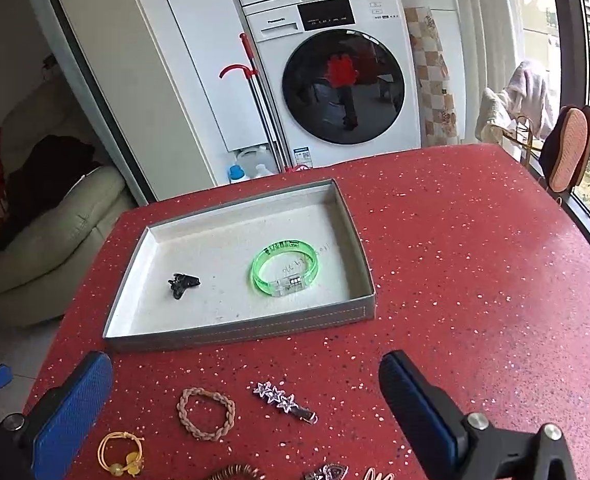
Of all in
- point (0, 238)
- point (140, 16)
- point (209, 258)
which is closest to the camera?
point (209, 258)

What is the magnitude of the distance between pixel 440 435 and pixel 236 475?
0.676 feet

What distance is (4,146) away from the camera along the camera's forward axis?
1137 millimetres

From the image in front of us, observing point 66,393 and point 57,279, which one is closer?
point 66,393

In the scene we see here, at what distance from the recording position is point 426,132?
1.316m

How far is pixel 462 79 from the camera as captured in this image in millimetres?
1197

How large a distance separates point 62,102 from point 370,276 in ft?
5.286

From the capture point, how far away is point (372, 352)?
266 millimetres

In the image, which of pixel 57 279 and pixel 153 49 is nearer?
pixel 153 49

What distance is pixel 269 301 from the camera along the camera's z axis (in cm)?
33.1

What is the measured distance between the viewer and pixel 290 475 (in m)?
0.194

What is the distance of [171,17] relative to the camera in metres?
0.958

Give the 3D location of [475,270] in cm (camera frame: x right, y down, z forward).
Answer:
(19.9, 2.9, 30.6)

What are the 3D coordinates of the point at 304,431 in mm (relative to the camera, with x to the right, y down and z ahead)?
(12, 152, 221)

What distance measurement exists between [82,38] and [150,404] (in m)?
1.108

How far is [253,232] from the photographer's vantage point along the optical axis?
0.429 metres

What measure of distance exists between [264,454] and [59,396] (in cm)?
19.8

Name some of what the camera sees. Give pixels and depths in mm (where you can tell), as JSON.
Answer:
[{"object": "yellow hair tie", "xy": [120, 451]}, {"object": "green bangle", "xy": [285, 268]}, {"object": "washing machine", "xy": [336, 82], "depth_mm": 1145}, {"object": "black hair clip", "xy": [181, 283], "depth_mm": 364}, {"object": "grey tray", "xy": [248, 328], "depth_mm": 285}, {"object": "star clip", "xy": [284, 400], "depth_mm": 236}]
